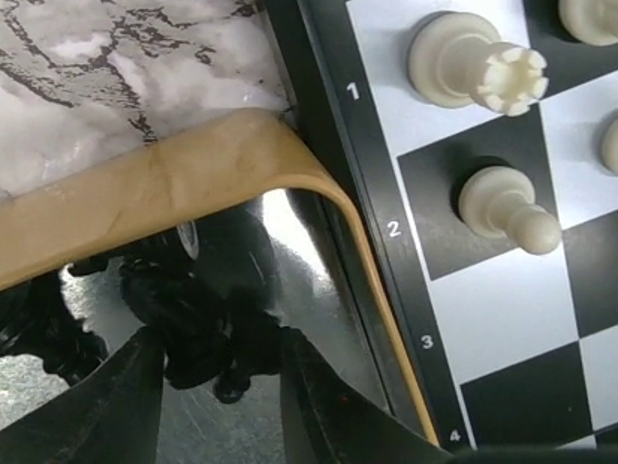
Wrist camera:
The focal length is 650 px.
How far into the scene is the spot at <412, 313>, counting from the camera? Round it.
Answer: ~15 centimetres
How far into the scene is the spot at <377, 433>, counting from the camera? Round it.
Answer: ~9 centimetres
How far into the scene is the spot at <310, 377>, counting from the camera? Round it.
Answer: ~11 centimetres
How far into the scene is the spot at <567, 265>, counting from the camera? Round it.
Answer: ~16 centimetres
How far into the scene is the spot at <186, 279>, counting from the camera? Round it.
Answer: ~14 centimetres
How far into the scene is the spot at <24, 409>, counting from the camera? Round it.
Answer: ~16 centimetres
